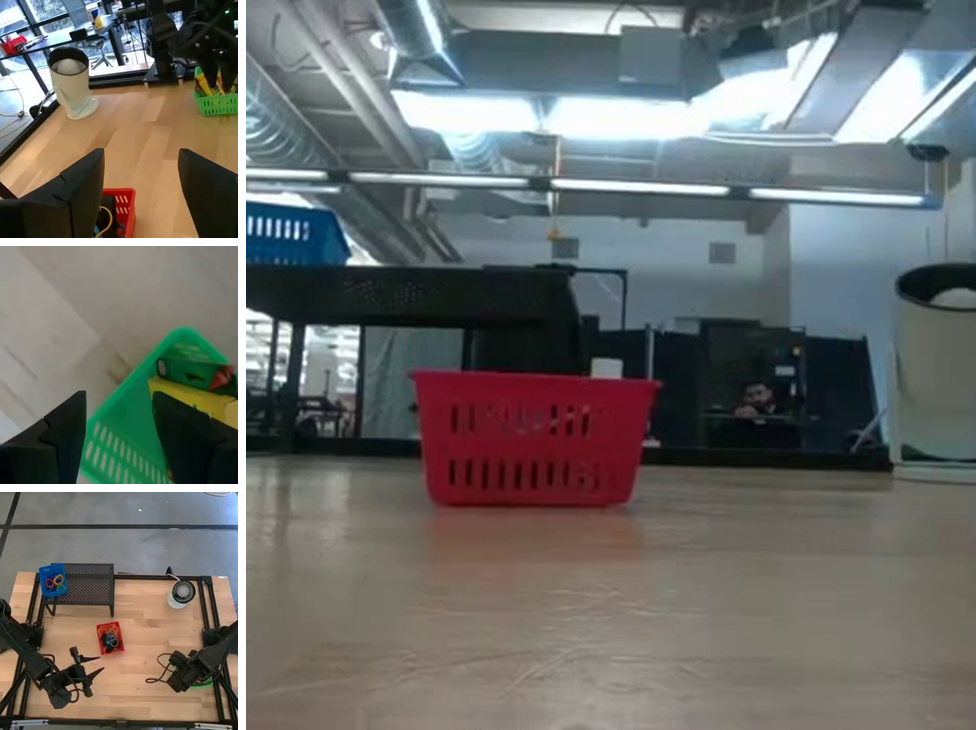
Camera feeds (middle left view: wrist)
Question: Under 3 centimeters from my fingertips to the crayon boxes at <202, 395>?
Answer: no

